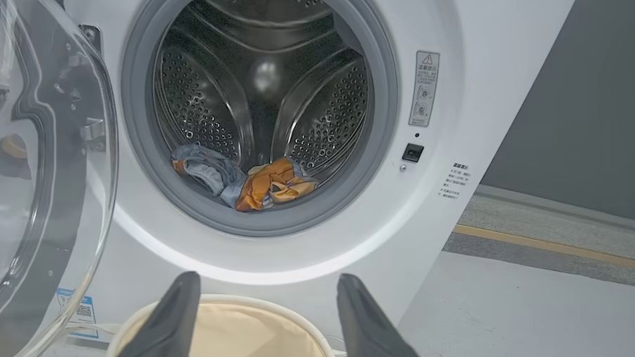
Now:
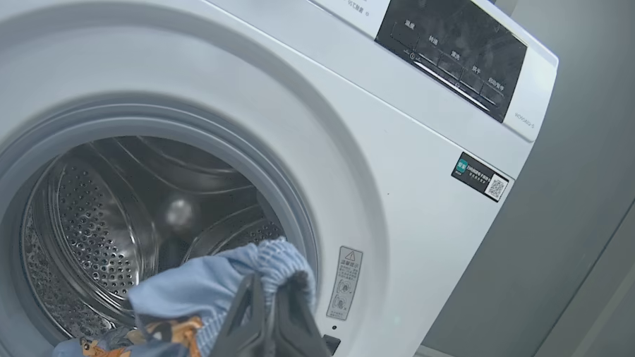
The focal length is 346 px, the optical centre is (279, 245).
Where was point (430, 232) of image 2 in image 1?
[506, 17]
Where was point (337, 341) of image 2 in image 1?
[420, 148]
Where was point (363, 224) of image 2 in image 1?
[435, 24]
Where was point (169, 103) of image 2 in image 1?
out of view
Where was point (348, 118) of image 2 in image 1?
out of view
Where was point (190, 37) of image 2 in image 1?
out of view
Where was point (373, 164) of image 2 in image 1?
out of view
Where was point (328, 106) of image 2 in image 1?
out of view
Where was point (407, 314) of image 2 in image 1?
[488, 110]
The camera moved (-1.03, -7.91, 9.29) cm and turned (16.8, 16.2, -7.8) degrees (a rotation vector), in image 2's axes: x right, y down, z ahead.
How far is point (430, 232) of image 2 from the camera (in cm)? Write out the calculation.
Match in image 1: (506, 17)
Lens distortion: too large to triangulate
Estimated depth ~ 34.9 cm
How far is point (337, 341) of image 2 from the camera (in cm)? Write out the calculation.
Match in image 1: (420, 148)
Lens distortion: small
Corrected for the turn = (420, 148) rotated by (-16.8, -16.2, 7.8) degrees = (316, 267)
Shift in y = 267 - 341 = -74 px
Pixels from centre = 267 - 245 = 22 px
Depth = (focal length * move down - pixels from centre * move ahead) / shift = (346 * (-7.91) - 22 * 9.29) / (-74) = (-2736.86 - 204.38) / (-74) = -2941.24 / (-74) = 39.7 cm
